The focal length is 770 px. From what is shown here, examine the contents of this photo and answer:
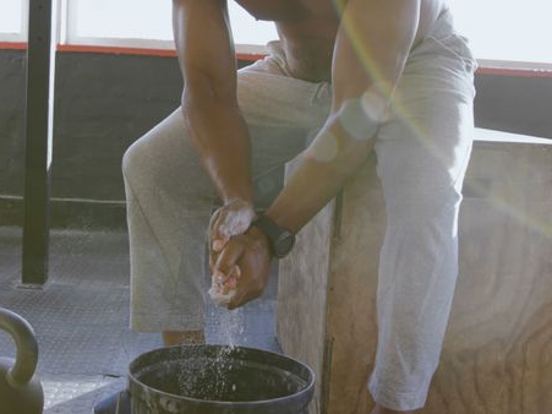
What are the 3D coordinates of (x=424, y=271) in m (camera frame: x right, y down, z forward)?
(0.23, 0.10, 1.19)

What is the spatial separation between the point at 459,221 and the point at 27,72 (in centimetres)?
168

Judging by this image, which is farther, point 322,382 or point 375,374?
point 322,382

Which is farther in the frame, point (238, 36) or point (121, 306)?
point (238, 36)

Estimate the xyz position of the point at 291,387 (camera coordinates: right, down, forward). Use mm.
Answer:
(22, 254, 1079)

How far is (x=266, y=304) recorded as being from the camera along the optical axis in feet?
8.85

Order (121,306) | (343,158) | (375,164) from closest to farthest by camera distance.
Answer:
(343,158), (375,164), (121,306)

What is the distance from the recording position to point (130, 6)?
12.2 ft

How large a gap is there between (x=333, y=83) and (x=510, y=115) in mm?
2895

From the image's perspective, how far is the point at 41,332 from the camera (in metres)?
2.17

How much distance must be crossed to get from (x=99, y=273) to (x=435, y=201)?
6.68ft

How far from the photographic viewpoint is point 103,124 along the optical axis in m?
3.78

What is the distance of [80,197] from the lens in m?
3.83

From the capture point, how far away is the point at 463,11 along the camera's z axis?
3.75 meters

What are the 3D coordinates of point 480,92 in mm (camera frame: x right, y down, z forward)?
(1017, -570, 3869)

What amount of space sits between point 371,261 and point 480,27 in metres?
2.66

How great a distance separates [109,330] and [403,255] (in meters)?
1.29

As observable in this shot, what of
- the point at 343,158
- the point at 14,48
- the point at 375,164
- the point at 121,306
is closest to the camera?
the point at 343,158

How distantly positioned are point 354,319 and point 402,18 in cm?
60

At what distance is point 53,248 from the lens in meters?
3.40

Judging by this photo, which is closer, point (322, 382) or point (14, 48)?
point (322, 382)

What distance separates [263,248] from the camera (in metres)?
1.05

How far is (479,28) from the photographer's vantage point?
3.80m
